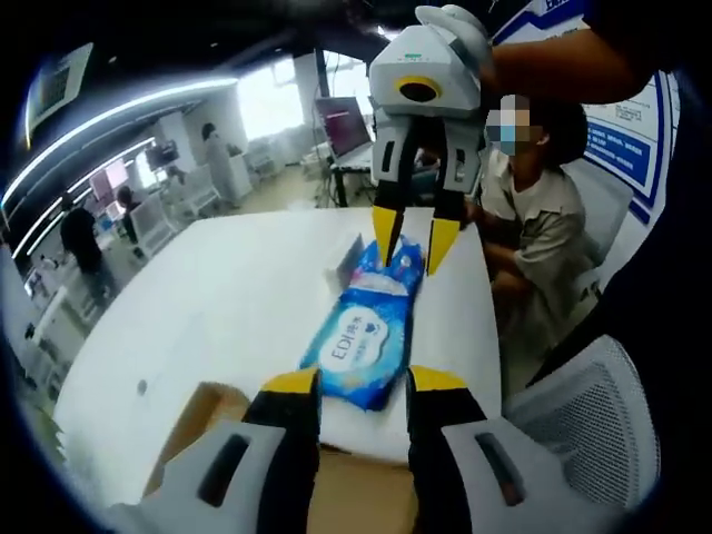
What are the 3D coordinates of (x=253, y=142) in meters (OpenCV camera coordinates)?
(-2.213, -2.413, 3.827)

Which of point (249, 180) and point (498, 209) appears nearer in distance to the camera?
point (498, 209)

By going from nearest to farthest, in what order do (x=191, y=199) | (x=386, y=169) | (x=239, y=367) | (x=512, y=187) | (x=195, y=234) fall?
(x=386, y=169), (x=239, y=367), (x=512, y=187), (x=195, y=234), (x=191, y=199)

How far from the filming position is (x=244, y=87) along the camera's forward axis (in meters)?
3.446

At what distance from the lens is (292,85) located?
3539mm

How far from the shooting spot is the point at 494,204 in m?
0.680

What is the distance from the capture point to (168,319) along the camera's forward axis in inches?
16.05

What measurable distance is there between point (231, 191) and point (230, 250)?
3227 mm

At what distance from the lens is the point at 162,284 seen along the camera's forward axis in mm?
531

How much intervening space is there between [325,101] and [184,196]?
2.535 metres

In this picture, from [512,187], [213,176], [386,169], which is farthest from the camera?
[213,176]

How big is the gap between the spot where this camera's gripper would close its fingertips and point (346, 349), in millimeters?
169

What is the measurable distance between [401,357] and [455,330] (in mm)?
102

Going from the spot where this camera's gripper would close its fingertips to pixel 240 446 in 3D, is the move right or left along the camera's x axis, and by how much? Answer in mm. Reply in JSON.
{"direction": "left", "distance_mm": 34}

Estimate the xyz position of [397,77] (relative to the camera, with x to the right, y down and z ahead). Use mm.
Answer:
(20, -111, 105)

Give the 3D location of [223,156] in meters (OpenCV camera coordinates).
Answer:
(-2.075, -1.587, 2.717)

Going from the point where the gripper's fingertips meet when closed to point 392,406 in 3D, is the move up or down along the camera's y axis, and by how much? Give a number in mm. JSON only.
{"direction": "down", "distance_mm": 123}

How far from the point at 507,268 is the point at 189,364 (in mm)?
884

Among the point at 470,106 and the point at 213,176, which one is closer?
the point at 470,106

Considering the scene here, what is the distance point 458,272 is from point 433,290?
73 millimetres

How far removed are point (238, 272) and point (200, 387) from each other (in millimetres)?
331

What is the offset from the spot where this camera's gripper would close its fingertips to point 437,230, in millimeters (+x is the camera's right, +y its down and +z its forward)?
(57, -76, 43)

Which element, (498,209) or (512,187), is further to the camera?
(498,209)

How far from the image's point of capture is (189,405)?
21.1 cm

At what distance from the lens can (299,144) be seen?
4.172m

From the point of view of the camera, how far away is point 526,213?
0.549 meters

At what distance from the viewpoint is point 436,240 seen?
0.170 m
